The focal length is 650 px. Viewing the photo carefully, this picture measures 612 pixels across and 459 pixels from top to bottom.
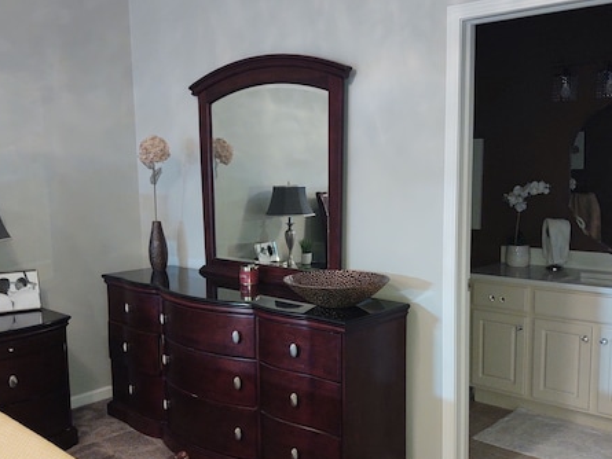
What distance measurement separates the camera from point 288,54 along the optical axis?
10.9 ft

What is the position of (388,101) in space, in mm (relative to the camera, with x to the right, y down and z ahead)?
(375, -581, 2991)

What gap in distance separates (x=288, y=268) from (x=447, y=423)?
1.09 metres

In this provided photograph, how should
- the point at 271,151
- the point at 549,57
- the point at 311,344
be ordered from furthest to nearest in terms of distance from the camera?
the point at 549,57 → the point at 271,151 → the point at 311,344

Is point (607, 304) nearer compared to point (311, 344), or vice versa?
point (311, 344)

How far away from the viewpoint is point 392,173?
3001mm

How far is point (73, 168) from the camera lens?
158 inches

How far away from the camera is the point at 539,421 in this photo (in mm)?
3775

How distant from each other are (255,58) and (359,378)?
1.75 meters

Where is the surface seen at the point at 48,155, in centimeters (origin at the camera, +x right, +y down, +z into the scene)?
(-152, -43, 391)

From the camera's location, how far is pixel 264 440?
2961 millimetres

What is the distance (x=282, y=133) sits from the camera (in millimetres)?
3392

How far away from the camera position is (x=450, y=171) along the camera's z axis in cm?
280

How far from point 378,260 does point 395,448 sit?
34.2 inches

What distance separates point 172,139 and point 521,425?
8.87 ft

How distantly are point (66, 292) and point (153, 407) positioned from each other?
95 cm

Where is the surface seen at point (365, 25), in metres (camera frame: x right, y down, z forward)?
(0.27, -0.94, 3.05)

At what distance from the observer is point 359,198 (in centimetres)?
313

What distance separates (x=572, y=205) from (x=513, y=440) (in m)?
1.56

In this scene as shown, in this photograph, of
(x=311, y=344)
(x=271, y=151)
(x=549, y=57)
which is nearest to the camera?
(x=311, y=344)

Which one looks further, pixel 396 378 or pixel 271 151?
pixel 271 151

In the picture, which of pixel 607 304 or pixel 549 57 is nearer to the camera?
pixel 607 304

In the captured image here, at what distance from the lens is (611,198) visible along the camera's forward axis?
4.01m
